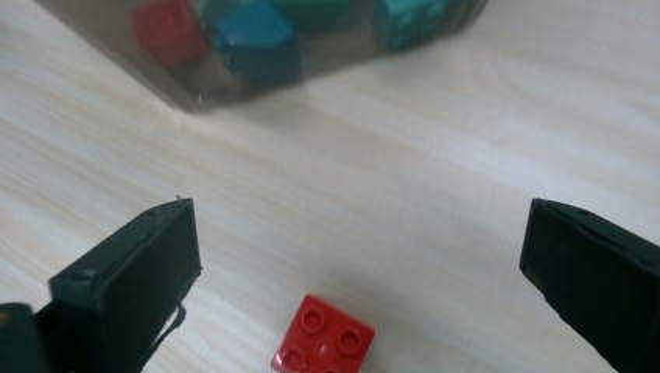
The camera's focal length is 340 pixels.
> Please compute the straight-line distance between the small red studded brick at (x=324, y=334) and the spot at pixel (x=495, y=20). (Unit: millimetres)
About 197mm
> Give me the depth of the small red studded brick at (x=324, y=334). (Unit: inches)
About 5.3in
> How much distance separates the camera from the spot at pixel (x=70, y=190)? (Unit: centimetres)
About 18.7cm
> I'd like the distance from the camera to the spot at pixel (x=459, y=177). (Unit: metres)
About 0.170m
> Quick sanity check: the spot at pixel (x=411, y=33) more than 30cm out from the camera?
No
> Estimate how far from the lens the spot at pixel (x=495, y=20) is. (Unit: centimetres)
About 19.8cm
